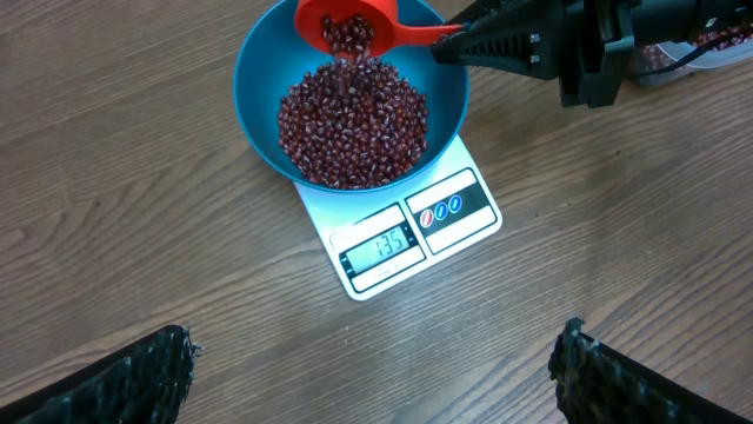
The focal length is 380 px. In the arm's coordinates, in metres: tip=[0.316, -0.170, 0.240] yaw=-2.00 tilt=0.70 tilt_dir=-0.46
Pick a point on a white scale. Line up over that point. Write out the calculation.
White scale: at (453, 212)
Going straight down, the gripper lands at: (368, 320)
Error right in the picture ≈ 0.073 m
Error up in the picture ≈ 0.094 m
Picture right, in the arm's axes = (cos(yaw), sin(yaw)) = (cos(-2.00), sin(-2.00)) = (-0.416, -0.909)
Picture up, in the arm's axes = (-sin(yaw), cos(yaw)) = (0.909, -0.416)
Move = error right × picture right + error up × picture up = 0.073 × (-0.416, -0.909) + 0.094 × (0.909, -0.416) = (0.055, -0.105) m
Goal = tip + move = (0.316, -0.170) + (0.055, -0.105) = (0.371, -0.275) m
Length of the move = √(0.055² + (-0.105)²) = 0.119 m
Lined up to begin with (within 0.02 m)? 0.119 ≥ 0.02, so no
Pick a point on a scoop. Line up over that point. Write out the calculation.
Scoop: at (347, 24)
Going straight down, the gripper lands at: (368, 320)
Error right in the picture ≈ -0.017 m
Error up in the picture ≈ 0.182 m
Picture right, in the arm's axes = (cos(yaw), sin(yaw)) = (cos(-2.00), sin(-2.00)) = (-0.416, -0.909)
Picture up, in the arm's axes = (-sin(yaw), cos(yaw)) = (0.909, -0.416)
Move = error right × picture right + error up × picture up = -0.017 × (-0.416, -0.909) + 0.182 × (0.909, -0.416) = (0.173, -0.060) m
Goal = tip + move = (0.316, -0.170) + (0.173, -0.060) = (0.489, -0.230) m
Length of the move = √(0.173² + (-0.060)²) = 0.183 m
Lined up to begin with (within 0.02 m)? 0.183 ≥ 0.02, so no
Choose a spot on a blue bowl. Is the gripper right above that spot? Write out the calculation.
Blue bowl: at (261, 71)
Going straight down, the gripper lands at: (368, 320)
Error right in the picture ≈ -0.087 m
Error up in the picture ≈ 0.189 m
Picture right, in the arm's axes = (cos(yaw), sin(yaw)) = (cos(-2.00), sin(-2.00)) = (-0.416, -0.909)
Picture up, in the arm's axes = (-sin(yaw), cos(yaw)) = (0.909, -0.416)
Move = error right × picture right + error up × picture up = -0.087 × (-0.416, -0.909) + 0.189 × (0.909, -0.416) = (0.208, 0.000) m
Goal = tip + move = (0.316, -0.170) + (0.208, 0.000) = (0.524, -0.170) m
Length of the move = √(0.208² + 0.000²) = 0.208 m
Lined up (within 0.02 m)? 0.208 ≥ 0.02, so no
